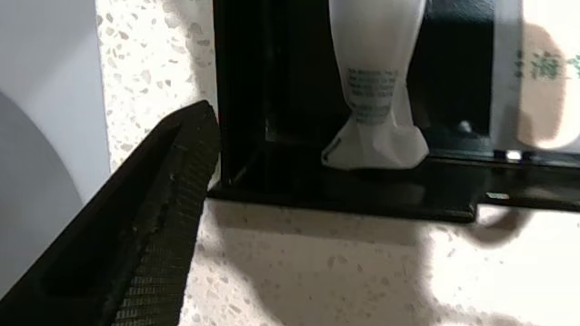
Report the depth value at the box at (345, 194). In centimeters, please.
around 18.3 cm
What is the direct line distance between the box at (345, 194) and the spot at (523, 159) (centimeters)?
around 6.7 cm
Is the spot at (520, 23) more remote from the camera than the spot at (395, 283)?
no
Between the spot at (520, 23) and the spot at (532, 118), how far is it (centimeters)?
around 3.2 cm
